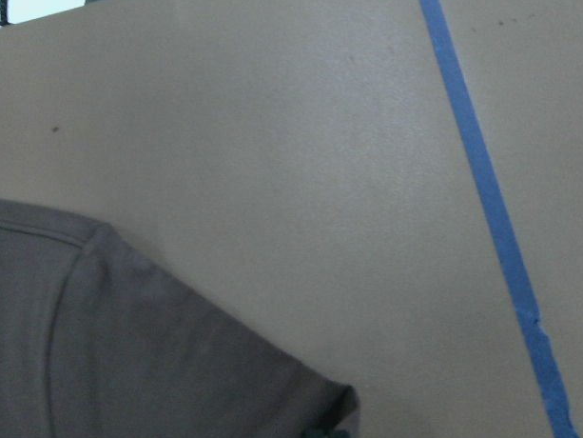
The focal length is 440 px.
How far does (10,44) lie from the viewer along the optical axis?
26.9 centimetres

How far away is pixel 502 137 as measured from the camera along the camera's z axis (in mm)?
217

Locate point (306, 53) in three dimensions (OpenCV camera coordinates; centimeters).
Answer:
(0.8, -9.1, 24.2)

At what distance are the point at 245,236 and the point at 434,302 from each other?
0.094 meters

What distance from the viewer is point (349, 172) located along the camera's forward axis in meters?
0.221

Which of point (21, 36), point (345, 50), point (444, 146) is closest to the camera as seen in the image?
point (444, 146)

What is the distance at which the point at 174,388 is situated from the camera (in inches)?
7.97

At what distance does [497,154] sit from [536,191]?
25 mm

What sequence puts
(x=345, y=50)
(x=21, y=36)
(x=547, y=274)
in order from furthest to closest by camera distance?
(x=21, y=36)
(x=345, y=50)
(x=547, y=274)

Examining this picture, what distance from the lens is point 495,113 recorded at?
220 millimetres

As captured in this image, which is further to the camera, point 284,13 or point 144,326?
point 284,13

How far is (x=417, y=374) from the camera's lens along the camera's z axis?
19.3cm

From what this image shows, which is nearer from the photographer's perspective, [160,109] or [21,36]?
[160,109]

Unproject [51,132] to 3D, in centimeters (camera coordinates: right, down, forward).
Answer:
(-13.6, -4.9, 24.8)

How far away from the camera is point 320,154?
226mm

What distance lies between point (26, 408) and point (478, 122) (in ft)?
0.850

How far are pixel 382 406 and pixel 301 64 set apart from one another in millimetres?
176

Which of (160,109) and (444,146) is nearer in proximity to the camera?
(444,146)

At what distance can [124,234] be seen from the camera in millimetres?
227

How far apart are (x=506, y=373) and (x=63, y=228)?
223mm

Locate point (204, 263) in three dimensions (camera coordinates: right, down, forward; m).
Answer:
(-0.043, 0.022, 0.218)

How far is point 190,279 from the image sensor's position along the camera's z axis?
0.711 ft

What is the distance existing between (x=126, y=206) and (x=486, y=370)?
0.622 feet
